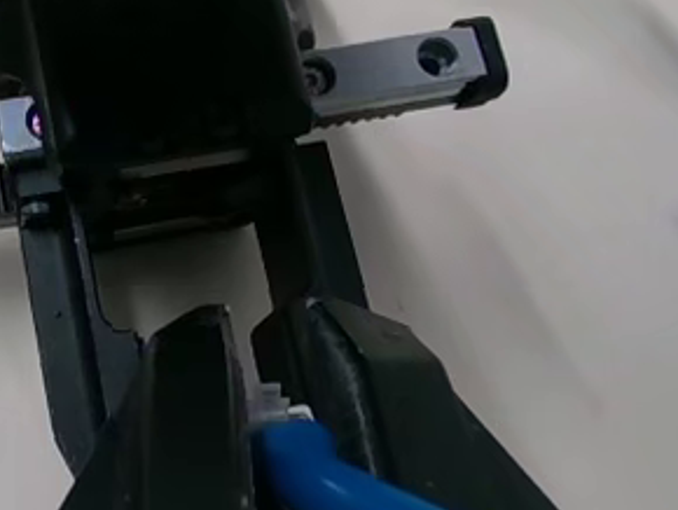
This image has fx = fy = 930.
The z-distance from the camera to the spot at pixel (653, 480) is 17.5 cm.
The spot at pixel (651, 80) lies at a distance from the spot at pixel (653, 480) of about 8.8 cm.
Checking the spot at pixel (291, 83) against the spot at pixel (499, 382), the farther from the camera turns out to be the spot at pixel (499, 382).
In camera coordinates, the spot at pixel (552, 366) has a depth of 18.2 cm.
